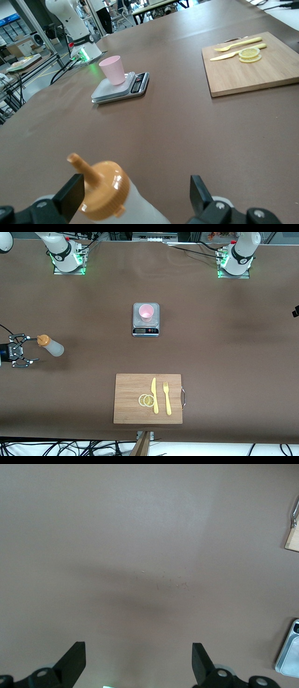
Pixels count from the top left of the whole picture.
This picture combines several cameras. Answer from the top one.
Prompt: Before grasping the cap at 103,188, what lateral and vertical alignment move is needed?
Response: Left by 3.0 centimeters / down by 0.6 centimeters.

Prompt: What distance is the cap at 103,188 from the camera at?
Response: Roughly 15.7 centimeters.

